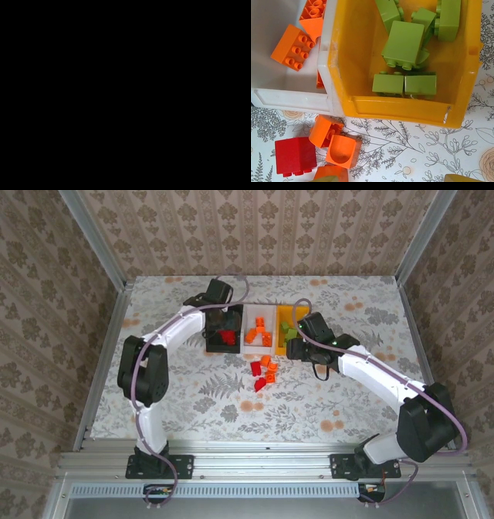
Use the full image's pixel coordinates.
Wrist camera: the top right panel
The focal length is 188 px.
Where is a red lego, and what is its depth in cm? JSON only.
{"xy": [295, 155], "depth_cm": 20.9}
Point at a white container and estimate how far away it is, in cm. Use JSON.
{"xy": [277, 95], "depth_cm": 21.0}
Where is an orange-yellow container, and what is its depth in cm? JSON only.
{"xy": [349, 54], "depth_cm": 17.8}
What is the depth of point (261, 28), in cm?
21.5
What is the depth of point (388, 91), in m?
0.19
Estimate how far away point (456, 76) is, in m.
0.18
